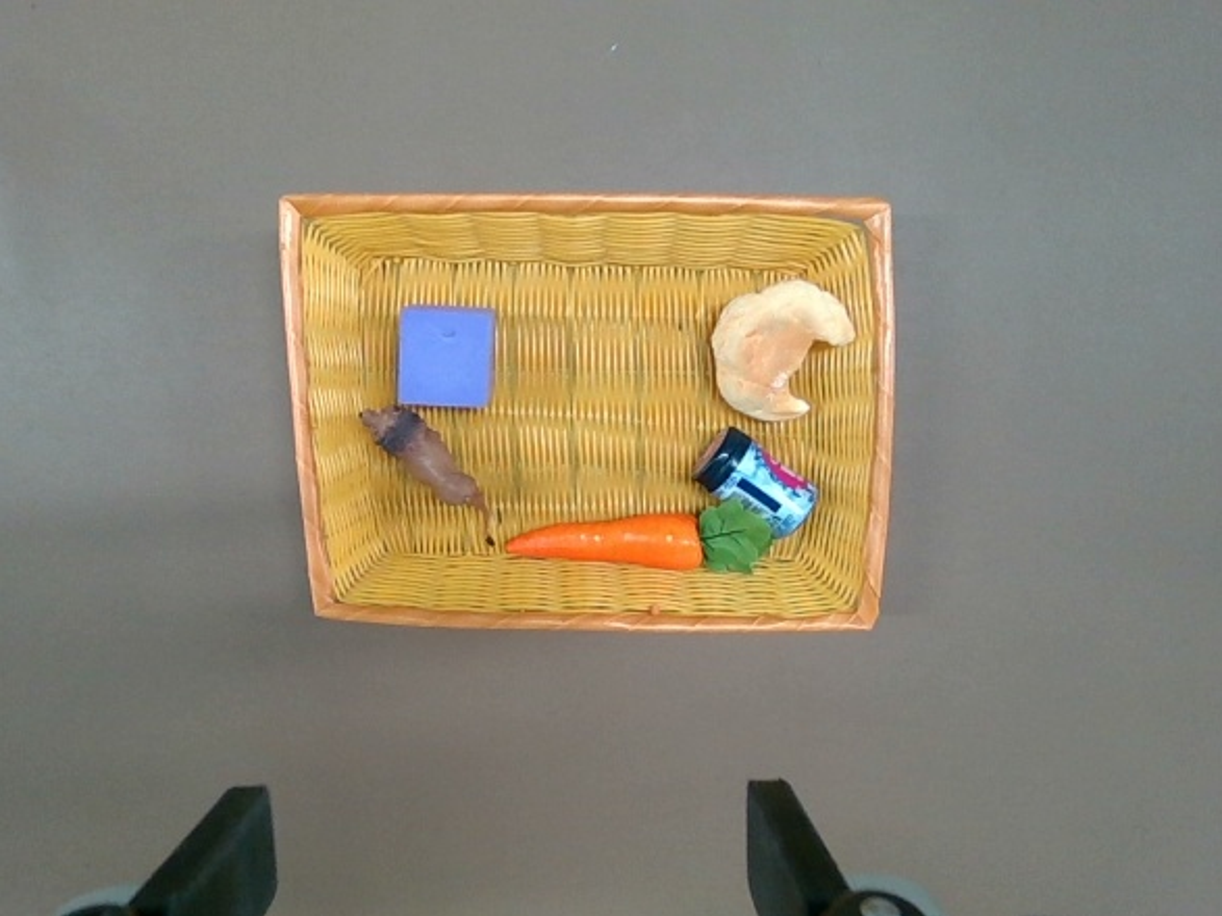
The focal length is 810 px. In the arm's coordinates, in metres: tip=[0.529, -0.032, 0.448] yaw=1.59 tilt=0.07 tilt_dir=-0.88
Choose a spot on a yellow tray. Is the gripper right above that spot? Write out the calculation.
Yellow tray: at (313, 415)
Going straight down, the gripper lands at: (578, 487)
Gap right in the image ≈ -0.175 m
Gap up in the image ≈ 0.058 m
Image right, in the arm's axes = (cos(yaw), sin(yaw)) = (cos(1.59), sin(1.59)) = (-0.019, 1.000)
Image up, in the arm's axes = (-sin(yaw), cos(yaw)) = (-1.000, -0.019)
Move = gap right * image right + gap up * image up = -0.175 * (-0.019, 1.000) + 0.058 * (-1.000, -0.019) = (-0.055, -0.176) m
Goal = tip + move = (0.529, -0.032) + (-0.055, -0.176) = (0.474, -0.208) m
Distance to move = sqrt((-0.055)^2 + (-0.176)^2) = 0.184 m
Lined up (within 0.02 m)? 0.184 >= 0.02, so no
